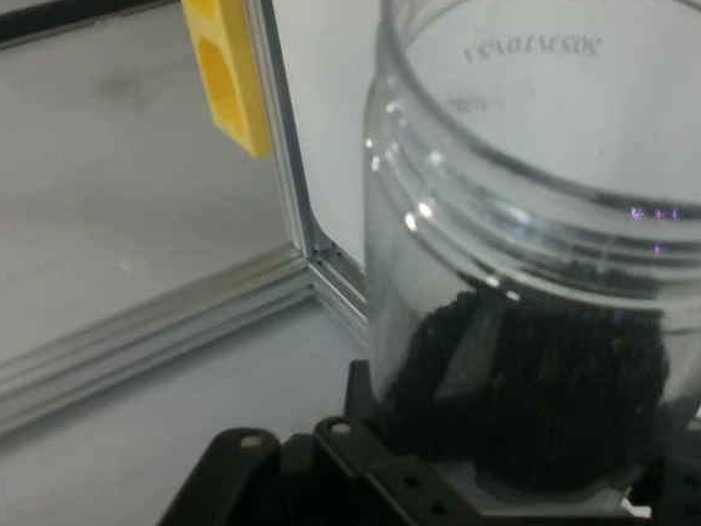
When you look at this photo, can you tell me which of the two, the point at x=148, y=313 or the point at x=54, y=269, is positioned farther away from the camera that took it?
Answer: the point at x=54, y=269
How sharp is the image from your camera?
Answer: Somewhat soft and grainy
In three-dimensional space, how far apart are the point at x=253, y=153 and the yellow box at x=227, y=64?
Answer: 11.2 centimetres
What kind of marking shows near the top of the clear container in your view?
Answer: Reversed, dark printed characters
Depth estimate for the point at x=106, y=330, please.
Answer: 90.3 centimetres
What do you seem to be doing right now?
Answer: Gripping or handling a clear jar
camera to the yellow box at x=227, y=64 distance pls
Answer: 87.3 centimetres
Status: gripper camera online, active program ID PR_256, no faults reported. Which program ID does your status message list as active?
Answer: The active program ID is PR_256.
